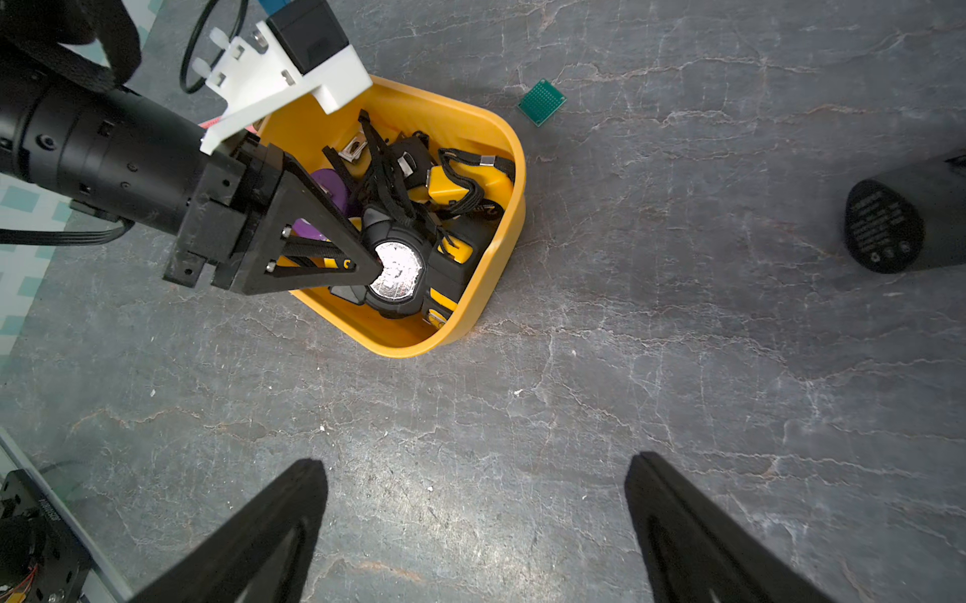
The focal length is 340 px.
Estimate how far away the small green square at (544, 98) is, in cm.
26.4
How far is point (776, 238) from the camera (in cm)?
21.1
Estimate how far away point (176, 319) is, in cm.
38.6
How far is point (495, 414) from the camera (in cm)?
24.8
